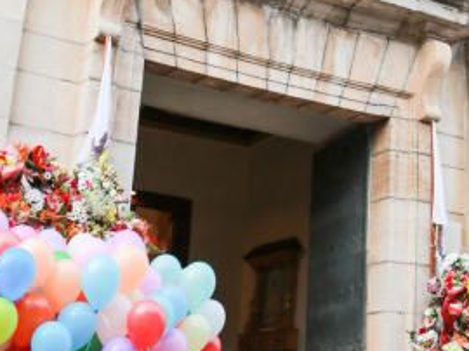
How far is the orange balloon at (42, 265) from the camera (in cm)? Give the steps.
Edges: (36, 237), (44, 287)
True span ≈ 30.8 cm
Apparent span = sqrt((44 - 36)^2 + (287 - 237)^2) = 51 px
Focal length ≈ 1040 px
Depth = focal length * true span / apparent span = 1040 * 30.8 / 51 = 628.1 cm
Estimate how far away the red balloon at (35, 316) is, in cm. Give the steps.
Edges: (50, 301), (12, 344)
True span ≈ 34.0 cm
Apparent span = sqrt((50 - 12)^2 + (344 - 301)^2) = 57 px
Depth = focal length * true span / apparent span = 1040 * 34.0 / 57 = 620.4 cm
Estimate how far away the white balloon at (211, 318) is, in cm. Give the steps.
Edges: (204, 301), (222, 331)
True span ≈ 24.5 cm
Apparent span = sqrt((222 - 204)^2 + (331 - 301)^2) = 35 px
Depth = focal length * true span / apparent span = 1040 * 24.5 / 35 = 728.0 cm
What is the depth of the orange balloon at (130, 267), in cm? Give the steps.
Edges: (126, 245), (131, 294)
True span ≈ 31.6 cm
Apparent span = sqrt((131 - 126)^2 + (294 - 245)^2) = 49 px
Depth = focal length * true span / apparent span = 1040 * 31.6 / 49 = 670.7 cm
